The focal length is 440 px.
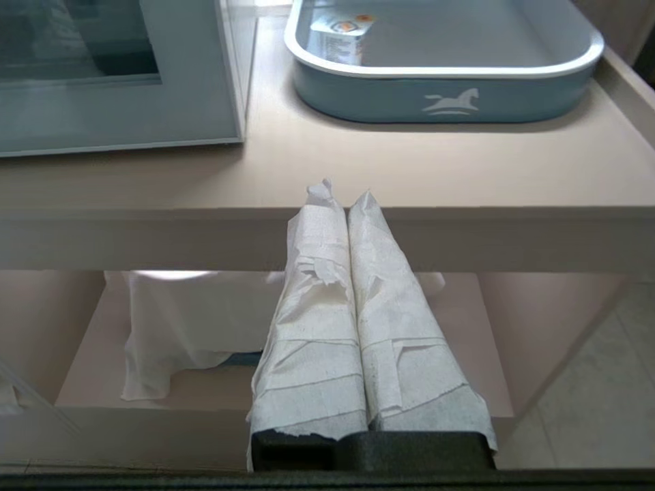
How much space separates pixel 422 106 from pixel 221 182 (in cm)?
22.1

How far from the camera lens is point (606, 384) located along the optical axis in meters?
1.233

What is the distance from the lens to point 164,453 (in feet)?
3.067

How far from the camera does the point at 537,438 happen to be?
1138 millimetres

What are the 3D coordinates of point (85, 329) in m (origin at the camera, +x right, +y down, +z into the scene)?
(-0.491, 0.169, 0.868)

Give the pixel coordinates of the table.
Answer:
(482,170)

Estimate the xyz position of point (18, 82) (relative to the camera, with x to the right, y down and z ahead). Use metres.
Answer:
(-0.274, -0.144, 0.375)

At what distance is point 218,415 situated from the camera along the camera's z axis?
0.781m

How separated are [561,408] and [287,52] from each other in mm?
1131

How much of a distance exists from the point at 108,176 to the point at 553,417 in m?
1.214

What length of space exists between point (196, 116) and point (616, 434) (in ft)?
4.202

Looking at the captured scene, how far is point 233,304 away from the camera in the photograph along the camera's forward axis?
0.693 m

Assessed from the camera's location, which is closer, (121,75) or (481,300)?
(121,75)

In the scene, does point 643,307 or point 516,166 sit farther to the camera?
point 643,307

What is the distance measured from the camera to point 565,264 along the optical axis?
1.534 ft

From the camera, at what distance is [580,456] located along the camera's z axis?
3.646 ft

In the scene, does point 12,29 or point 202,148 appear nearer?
point 12,29

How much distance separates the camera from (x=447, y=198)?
0.402 metres
